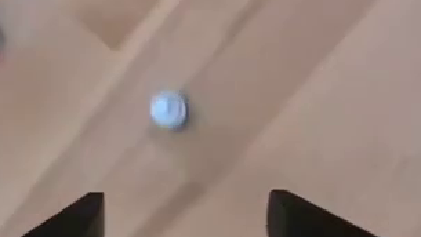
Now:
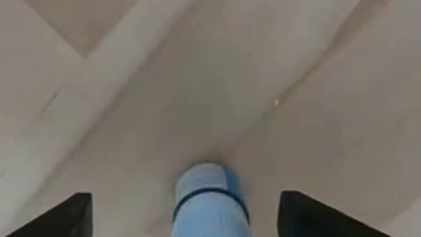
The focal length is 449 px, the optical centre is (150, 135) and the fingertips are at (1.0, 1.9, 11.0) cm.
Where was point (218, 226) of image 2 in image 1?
[173, 110]
